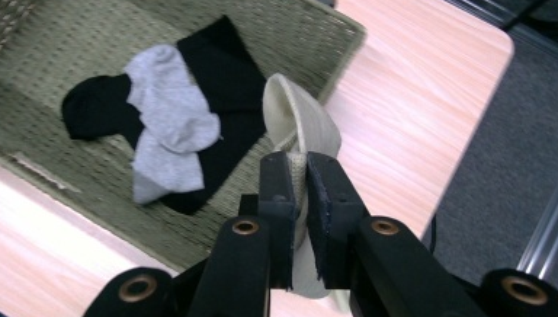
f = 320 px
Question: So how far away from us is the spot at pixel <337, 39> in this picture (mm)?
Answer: About 305 millimetres.

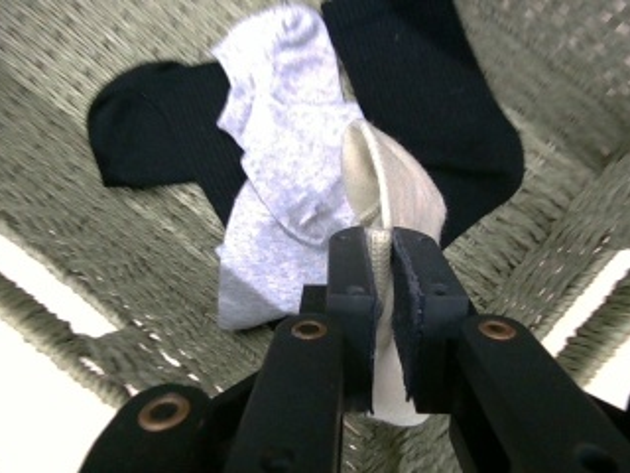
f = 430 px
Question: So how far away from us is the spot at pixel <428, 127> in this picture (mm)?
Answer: About 244 millimetres.

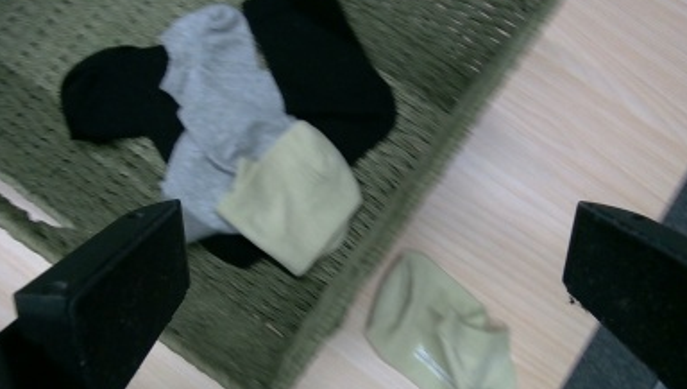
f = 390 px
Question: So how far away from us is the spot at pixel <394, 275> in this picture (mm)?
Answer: About 300 millimetres.

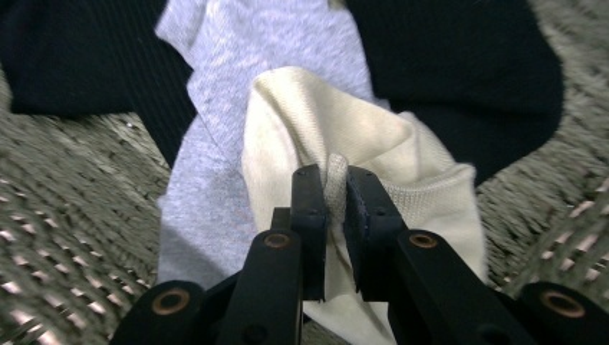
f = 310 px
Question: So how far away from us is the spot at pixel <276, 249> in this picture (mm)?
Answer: About 68 millimetres.

